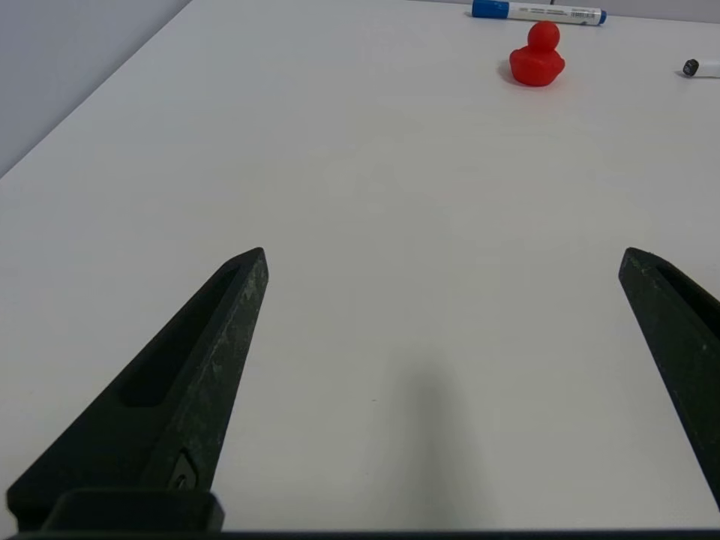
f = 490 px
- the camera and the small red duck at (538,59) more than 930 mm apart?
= No
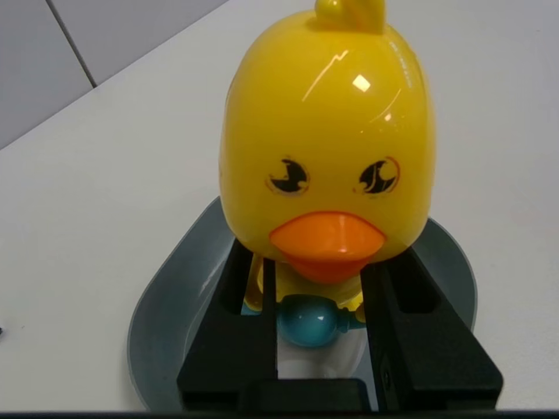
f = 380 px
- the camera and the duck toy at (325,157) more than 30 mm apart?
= Yes
